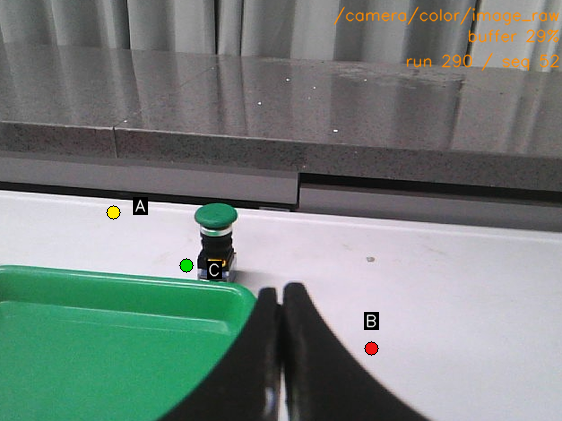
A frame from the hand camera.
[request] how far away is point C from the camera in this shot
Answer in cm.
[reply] 45.3 centimetres
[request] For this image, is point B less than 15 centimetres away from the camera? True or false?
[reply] false
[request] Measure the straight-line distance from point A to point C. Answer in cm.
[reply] 15.3 centimetres
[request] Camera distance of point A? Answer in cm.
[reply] 54.4 centimetres
